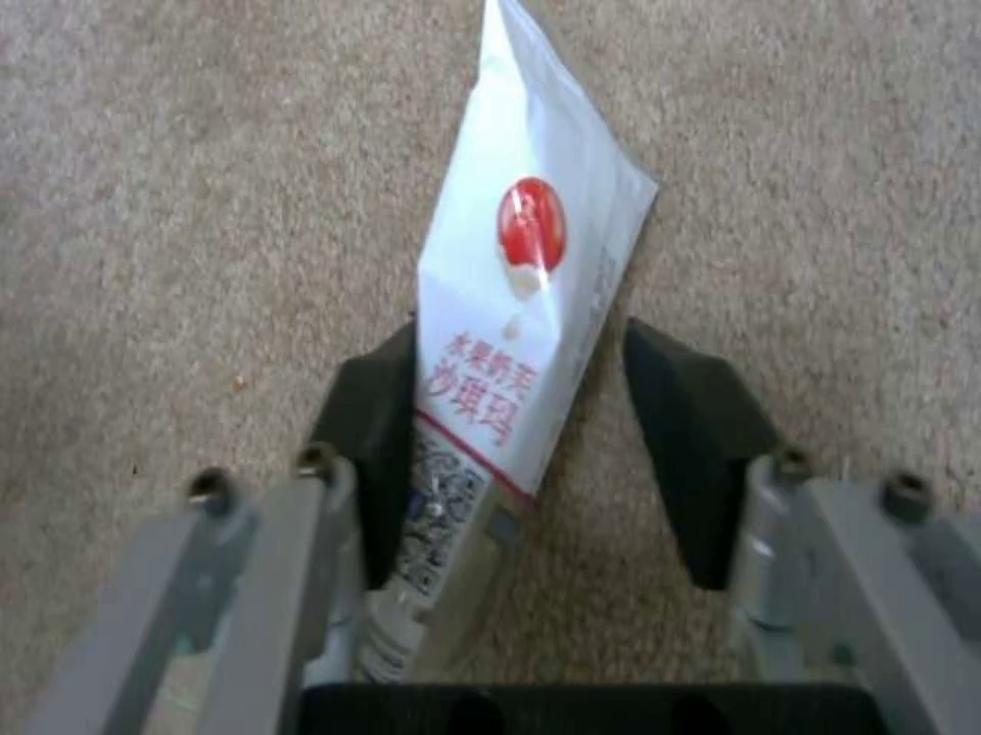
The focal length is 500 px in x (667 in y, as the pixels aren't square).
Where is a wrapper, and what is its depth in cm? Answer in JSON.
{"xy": [521, 307], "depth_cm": 10.6}
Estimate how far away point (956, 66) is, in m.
0.139
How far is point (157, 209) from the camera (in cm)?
16.1
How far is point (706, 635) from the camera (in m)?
0.120
